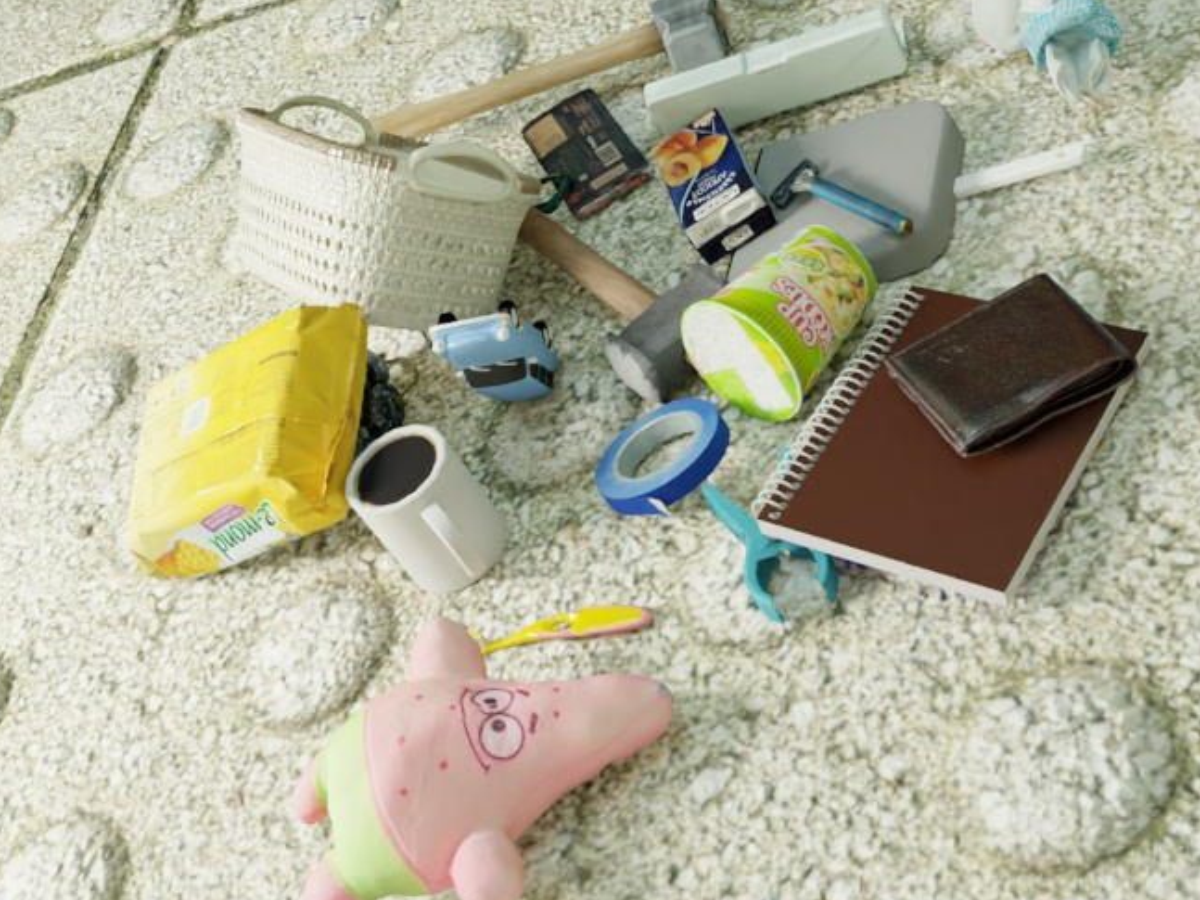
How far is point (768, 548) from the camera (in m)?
1.029
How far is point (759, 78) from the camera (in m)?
1.291
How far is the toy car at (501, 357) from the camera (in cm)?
118.6
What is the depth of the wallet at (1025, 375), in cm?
102.0
